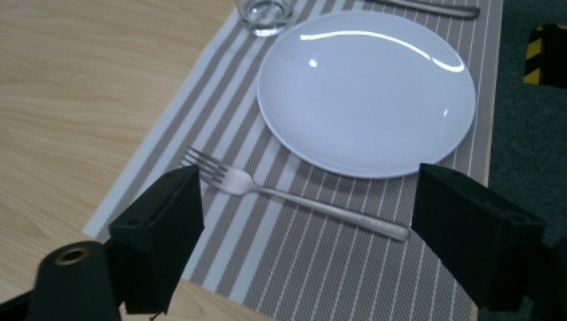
[INFO] viewer distance to the surface at [173, 166]: 0.27 metres
[INFO] distance camera to the surface at [27, 221]: 0.25 metres
[INFO] distant one of the surface at [292, 284], the surface at [234, 153]: the surface at [234, 153]
[INFO] range to the surface at [538, 76]: 1.11 metres
[INFO] depth to the surface at [226, 133]: 0.28 metres
[INFO] the surface at [173, 166] → the surface at [98, 205] length: 0.07 metres
[INFO] the surface at [98, 205] observed depth: 0.25 metres
